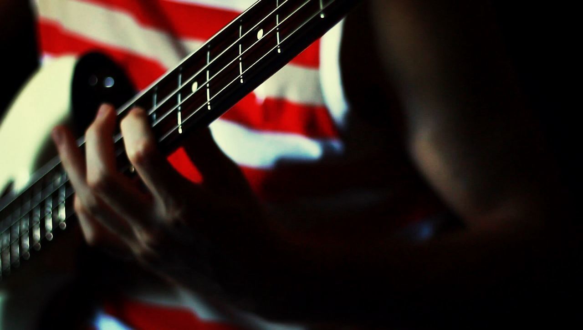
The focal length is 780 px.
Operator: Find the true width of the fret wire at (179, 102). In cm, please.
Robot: 0.3 cm
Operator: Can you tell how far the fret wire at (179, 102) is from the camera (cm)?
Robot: 59.2 cm
